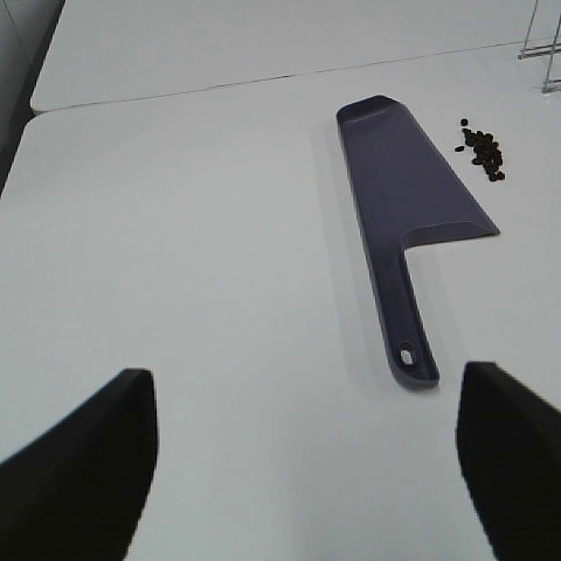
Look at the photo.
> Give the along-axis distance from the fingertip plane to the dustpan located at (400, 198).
14.7 inches
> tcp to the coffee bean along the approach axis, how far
16.3 inches
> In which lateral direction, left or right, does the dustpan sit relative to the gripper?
right
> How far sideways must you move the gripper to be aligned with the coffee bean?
right 6.5 inches
